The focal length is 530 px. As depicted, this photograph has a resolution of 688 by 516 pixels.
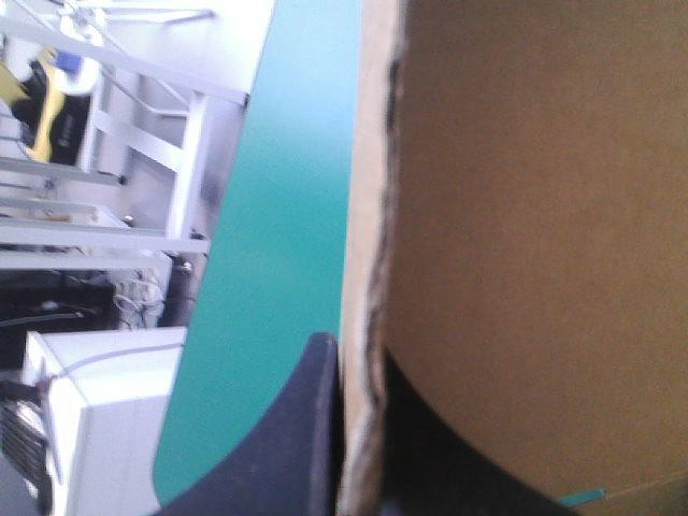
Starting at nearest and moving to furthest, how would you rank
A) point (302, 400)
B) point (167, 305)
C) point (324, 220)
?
point (302, 400)
point (324, 220)
point (167, 305)

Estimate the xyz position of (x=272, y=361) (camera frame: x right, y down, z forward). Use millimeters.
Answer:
(-61, 119, 487)

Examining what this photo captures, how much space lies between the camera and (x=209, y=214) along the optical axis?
193.9cm

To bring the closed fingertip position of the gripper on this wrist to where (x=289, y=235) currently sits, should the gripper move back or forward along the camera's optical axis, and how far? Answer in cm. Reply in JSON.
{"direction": "forward", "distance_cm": 36.2}

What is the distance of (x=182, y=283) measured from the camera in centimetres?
199.0

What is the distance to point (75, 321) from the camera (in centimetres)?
196.1

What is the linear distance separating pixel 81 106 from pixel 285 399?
2.987 m

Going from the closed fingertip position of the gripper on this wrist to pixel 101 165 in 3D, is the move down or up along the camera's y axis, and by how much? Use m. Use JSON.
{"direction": "up", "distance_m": 0.372}

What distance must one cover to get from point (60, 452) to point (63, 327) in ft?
2.243

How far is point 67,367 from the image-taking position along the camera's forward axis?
4.771ft

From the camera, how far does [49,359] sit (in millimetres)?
1473

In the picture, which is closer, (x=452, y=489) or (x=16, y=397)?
(x=452, y=489)

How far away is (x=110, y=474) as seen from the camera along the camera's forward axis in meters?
1.371

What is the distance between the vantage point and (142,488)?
144.2 cm

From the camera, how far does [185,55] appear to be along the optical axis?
2.186m

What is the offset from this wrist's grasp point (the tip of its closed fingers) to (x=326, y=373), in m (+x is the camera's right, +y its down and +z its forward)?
(-0.004, -0.006, -0.024)

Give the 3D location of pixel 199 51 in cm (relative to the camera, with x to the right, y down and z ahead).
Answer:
(-55.3, -71.3, 211.1)

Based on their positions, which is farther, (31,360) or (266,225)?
(31,360)

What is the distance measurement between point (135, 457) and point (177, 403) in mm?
974

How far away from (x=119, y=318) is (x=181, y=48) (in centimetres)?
112.3

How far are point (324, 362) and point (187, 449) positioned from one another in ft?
1.795

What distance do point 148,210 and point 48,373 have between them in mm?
982

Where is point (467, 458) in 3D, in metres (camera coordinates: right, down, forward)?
(0.017, 0.030, 0.070)

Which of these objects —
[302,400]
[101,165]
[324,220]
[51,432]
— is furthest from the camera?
[101,165]

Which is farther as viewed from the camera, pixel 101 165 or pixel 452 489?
pixel 101 165

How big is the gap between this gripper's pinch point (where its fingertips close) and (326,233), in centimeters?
33.0

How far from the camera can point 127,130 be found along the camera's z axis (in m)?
2.436
